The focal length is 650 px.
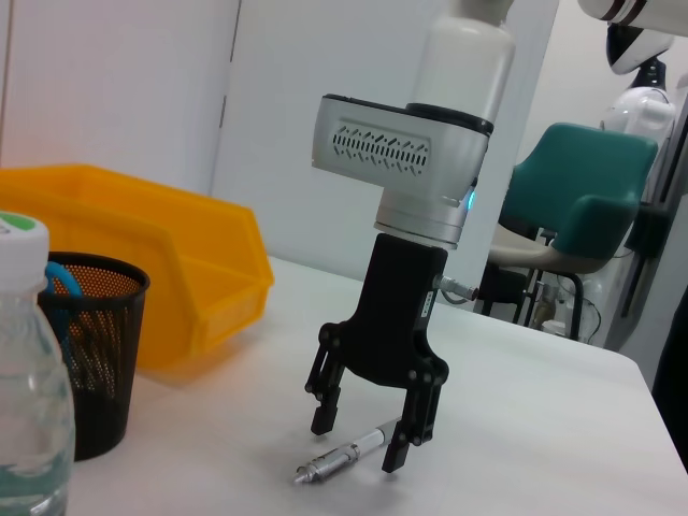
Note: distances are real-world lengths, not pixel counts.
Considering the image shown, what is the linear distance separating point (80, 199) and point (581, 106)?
214.1 cm

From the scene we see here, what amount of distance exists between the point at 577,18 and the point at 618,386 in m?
1.990

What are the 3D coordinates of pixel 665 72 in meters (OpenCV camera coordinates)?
(0.984, -0.563, 1.973)

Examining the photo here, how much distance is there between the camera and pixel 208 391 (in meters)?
0.503

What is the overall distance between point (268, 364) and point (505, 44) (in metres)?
0.329

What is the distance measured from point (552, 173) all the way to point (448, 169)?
4.927ft

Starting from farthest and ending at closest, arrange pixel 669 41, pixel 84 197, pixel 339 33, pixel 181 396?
pixel 669 41 > pixel 339 33 > pixel 84 197 > pixel 181 396

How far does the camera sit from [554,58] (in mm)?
2385

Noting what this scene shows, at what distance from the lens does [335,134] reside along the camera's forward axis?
0.390m

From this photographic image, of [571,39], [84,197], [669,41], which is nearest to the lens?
[84,197]

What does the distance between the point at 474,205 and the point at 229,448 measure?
53.6 cm

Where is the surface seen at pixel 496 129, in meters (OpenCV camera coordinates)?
(0.204, -0.167, 0.837)

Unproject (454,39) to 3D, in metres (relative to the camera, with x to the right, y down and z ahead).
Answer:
(0.067, -0.125, 0.373)

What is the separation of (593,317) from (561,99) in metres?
0.929

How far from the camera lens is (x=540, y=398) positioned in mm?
625

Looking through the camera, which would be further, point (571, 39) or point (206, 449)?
point (571, 39)

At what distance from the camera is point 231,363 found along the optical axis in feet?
1.832

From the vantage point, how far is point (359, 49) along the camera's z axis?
33.83 inches

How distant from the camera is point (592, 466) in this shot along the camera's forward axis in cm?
51.6

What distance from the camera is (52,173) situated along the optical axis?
0.597 metres

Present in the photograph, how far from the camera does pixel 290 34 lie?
34.54 inches

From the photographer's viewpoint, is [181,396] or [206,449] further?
[181,396]

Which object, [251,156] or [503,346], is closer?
[503,346]
